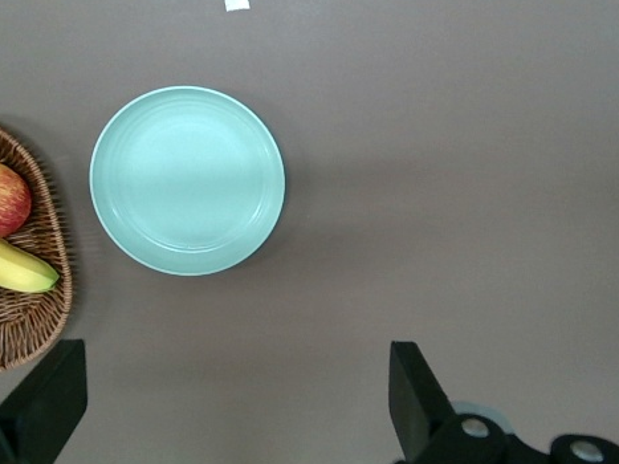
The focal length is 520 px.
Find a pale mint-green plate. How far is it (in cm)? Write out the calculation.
Position in the image: (186, 166)
Edge pixels: (90, 180), (284, 180)
Size in the image = 284 - 90 = 194 px
True size ≈ 19.8 cm
Distance from the camera = focal length · true size / size in the image = 520 · 19.8 / 194 = 53.1 cm
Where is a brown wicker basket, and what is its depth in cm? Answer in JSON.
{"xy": [19, 325], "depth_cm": 55.7}
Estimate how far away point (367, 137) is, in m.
0.543
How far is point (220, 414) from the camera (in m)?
0.597
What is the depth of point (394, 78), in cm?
53.3
